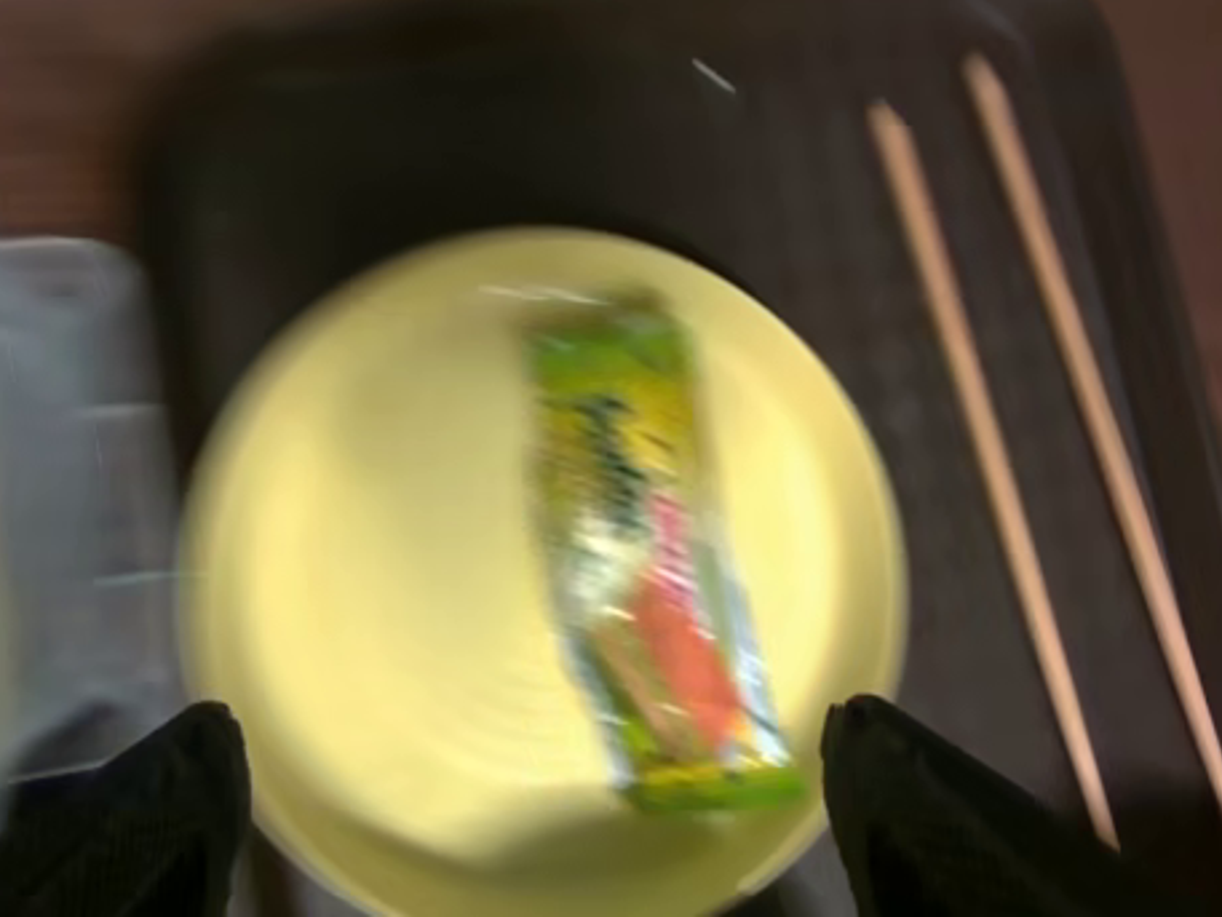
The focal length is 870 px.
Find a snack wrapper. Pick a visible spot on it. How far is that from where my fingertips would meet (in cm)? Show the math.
Where the fingertips would meet: at (518, 745), depth: about 9.5 cm
Snack wrapper: at (648, 600), depth: about 23.3 cm
Ahead = object depth - fingertip depth = 23.3 - 9.5 = 13.8 cm
Right of the fingertips: about 3.3 cm
Down from the fingertips: about 1.0 cm
Distance = sqrt(ahead^2 + right^2 + down^2) = sqrt(13.8^2 + 3.3^2 + 1.0^2) = 14.2 cm
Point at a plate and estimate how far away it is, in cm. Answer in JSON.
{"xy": [370, 634], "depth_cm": 23.4}
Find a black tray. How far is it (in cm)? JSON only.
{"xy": [637, 105], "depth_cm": 25.7}
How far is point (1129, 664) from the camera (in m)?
0.26
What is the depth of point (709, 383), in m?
0.25
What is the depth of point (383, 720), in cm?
23.2
